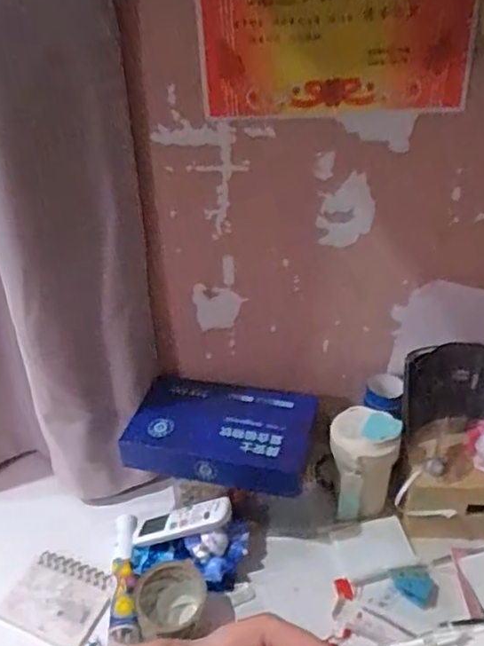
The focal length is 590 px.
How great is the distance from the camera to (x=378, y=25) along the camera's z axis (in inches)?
23.86

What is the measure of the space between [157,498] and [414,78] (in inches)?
25.64

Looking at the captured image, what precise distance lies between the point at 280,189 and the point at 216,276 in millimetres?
147

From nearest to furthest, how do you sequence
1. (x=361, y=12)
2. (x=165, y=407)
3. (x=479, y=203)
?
(x=361, y=12) → (x=479, y=203) → (x=165, y=407)

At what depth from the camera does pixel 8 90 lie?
18.25 inches

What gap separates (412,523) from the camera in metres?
0.782

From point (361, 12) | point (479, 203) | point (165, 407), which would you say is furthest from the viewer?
point (165, 407)

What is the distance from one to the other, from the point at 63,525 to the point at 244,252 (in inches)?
18.01

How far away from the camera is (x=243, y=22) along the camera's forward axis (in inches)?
23.73

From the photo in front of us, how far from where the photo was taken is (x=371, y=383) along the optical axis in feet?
2.711

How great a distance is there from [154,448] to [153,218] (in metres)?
0.289

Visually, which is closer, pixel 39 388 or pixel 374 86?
pixel 374 86

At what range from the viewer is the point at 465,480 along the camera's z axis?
0.746 meters

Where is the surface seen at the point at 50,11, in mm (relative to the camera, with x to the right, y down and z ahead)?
(-108, -176, 326)

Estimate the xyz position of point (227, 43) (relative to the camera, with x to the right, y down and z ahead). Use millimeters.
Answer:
(-16, -306, 638)

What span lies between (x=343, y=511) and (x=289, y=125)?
19.27 inches

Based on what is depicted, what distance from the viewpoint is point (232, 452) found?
2.411 feet

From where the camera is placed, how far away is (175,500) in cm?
85.8

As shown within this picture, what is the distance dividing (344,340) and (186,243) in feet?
0.843

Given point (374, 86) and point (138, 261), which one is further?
point (138, 261)

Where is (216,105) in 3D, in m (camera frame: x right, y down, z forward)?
(-0.034, -0.286, 0.765)

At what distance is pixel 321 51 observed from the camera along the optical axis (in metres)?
0.621
